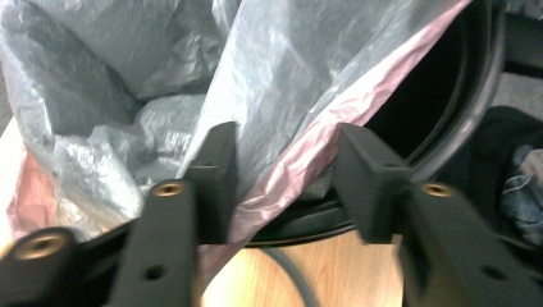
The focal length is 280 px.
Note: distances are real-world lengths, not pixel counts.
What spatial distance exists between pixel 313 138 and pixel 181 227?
0.181ft

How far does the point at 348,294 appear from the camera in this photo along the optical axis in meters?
0.339

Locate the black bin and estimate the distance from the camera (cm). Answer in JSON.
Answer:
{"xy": [477, 90], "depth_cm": 12.8}

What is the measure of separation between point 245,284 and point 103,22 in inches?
12.14

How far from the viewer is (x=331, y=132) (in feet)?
0.331

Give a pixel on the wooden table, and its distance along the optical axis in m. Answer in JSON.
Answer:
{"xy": [333, 271], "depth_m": 0.347}

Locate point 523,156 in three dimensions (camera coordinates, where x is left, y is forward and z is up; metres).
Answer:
(-0.309, 0.339, -0.004)

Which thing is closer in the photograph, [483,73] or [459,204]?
[459,204]

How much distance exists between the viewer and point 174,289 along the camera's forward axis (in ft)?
0.158

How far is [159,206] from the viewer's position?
6.8cm

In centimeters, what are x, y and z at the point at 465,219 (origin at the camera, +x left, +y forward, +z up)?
(-4.4, 6.2, -1.5)

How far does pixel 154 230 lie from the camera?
6.0cm

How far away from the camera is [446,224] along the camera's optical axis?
0.198 ft

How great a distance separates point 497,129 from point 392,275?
0.244 meters

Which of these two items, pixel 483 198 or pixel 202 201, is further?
pixel 483 198

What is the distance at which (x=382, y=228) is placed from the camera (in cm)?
7.8

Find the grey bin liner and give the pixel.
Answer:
(306, 115)

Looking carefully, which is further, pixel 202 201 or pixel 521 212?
pixel 521 212

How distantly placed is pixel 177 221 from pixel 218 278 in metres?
0.321

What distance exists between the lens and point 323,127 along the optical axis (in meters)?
0.100
